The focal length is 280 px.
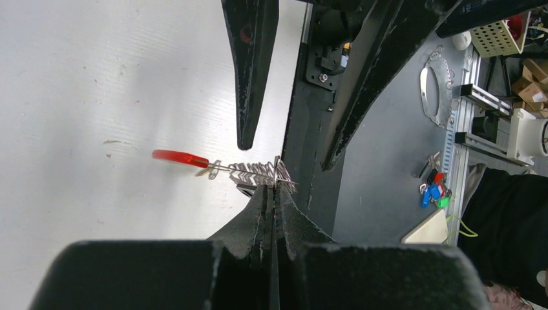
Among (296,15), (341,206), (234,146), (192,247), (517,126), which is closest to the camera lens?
(192,247)

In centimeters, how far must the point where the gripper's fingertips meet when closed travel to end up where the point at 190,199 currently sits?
25.7

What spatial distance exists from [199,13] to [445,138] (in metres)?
0.624

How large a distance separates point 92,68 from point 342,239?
0.464m

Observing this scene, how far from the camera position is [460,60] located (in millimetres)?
707

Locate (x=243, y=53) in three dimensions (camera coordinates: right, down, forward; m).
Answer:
(-0.013, -0.038, 0.104)

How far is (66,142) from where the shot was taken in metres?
0.304

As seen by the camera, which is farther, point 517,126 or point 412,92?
point 517,126

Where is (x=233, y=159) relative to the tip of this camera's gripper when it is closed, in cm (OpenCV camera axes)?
(-6.2, -1.6, 25.5)

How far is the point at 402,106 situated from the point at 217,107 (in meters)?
0.411

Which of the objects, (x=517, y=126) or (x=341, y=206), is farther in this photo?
(x=517, y=126)

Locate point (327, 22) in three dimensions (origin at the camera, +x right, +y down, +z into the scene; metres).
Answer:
(0.080, -0.215, 0.443)

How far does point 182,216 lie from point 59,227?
131 millimetres

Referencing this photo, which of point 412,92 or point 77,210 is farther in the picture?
point 412,92

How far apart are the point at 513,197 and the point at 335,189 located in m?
0.714

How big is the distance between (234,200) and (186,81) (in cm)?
17.7

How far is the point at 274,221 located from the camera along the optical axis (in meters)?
0.097

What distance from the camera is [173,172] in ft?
1.192

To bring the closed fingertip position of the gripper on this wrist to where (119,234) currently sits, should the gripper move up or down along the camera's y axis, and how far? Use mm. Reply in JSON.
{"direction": "down", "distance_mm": 74}

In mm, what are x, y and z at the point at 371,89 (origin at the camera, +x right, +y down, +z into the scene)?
(35, -25, 103)

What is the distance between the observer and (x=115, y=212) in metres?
0.331

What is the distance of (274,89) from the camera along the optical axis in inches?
17.10

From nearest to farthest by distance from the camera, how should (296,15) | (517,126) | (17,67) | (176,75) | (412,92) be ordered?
(17,67) < (176,75) < (296,15) < (412,92) < (517,126)

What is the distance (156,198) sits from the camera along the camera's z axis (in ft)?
1.162

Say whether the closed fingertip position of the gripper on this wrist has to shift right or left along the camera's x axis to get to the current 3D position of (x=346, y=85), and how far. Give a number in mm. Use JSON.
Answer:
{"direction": "right", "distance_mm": 29}

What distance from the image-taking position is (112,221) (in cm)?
33.0

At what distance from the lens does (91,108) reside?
0.315m
